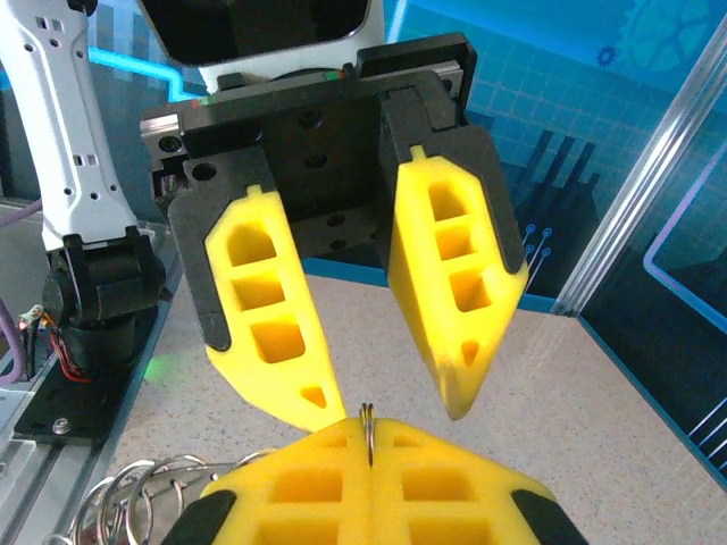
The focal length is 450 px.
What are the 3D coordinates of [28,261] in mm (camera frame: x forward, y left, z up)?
(559, 428, 20)

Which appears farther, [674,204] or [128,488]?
[674,204]

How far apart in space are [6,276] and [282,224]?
587 millimetres

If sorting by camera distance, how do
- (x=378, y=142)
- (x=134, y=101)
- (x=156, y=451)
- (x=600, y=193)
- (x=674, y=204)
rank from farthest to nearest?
(x=600, y=193) > (x=674, y=204) > (x=134, y=101) > (x=156, y=451) > (x=378, y=142)

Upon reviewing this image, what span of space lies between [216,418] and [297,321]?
384mm

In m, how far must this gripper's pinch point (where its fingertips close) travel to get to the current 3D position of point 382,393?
0.453

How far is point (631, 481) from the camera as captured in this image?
522mm

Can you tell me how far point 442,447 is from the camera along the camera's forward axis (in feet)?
0.249

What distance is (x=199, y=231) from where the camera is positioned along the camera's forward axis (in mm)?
104

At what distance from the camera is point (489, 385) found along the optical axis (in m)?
0.604

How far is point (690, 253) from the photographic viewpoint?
0.700 metres

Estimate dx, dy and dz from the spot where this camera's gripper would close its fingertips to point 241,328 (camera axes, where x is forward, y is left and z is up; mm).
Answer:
(6, 29, 23)

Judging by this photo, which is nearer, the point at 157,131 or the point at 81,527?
the point at 157,131

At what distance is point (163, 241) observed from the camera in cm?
67.4

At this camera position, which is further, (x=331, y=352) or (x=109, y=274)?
(x=331, y=352)

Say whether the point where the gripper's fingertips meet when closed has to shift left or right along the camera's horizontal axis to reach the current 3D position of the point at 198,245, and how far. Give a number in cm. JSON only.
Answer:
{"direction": "left", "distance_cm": 4.0}

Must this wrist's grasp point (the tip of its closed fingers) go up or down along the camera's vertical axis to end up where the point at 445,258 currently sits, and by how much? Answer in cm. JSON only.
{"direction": "up", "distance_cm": 4.0}

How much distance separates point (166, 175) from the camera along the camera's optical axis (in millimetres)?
128

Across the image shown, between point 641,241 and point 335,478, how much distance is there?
885mm

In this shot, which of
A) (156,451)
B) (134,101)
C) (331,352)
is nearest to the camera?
(156,451)

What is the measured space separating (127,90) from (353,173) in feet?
1.991

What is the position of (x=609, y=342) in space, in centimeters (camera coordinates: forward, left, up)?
(82.3, -45.5, -12.2)

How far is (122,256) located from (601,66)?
719 millimetres

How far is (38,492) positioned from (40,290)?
0.899 feet

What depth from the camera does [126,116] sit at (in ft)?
2.035

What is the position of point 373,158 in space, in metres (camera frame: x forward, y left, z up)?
(0.135, -0.002, 0.036)

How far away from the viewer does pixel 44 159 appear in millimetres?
345
